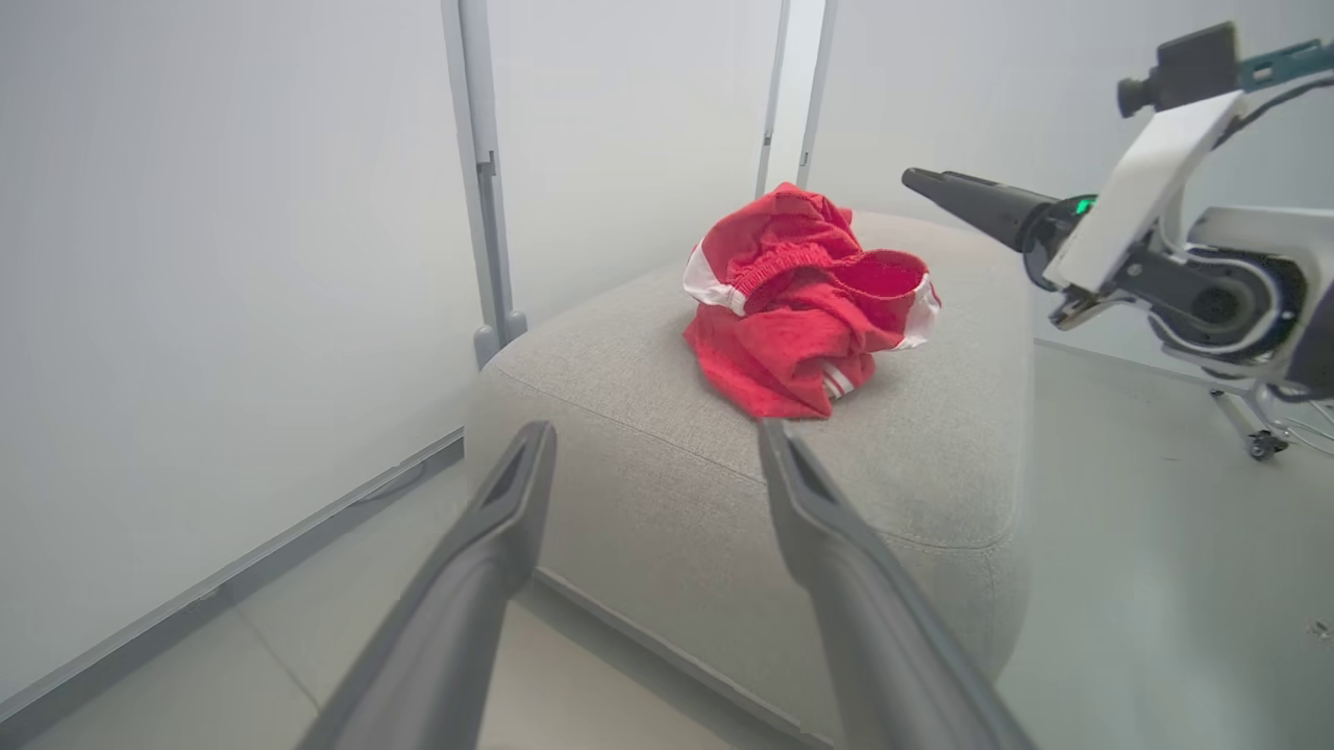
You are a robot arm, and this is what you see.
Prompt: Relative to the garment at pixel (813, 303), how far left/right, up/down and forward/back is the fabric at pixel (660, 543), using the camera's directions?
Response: left 12.5 cm, down 20.3 cm, forward 2.1 cm

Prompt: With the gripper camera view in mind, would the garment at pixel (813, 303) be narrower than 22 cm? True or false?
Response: true

